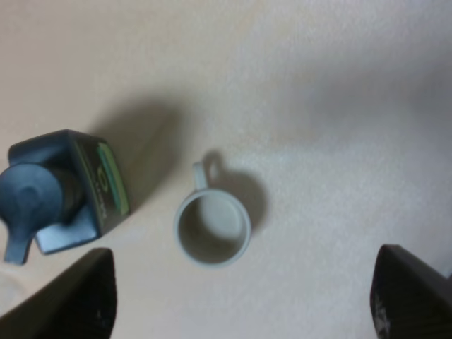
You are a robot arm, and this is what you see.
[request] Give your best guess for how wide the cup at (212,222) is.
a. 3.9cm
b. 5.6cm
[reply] b.
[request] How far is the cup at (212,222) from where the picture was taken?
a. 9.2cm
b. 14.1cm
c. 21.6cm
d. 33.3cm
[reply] d.
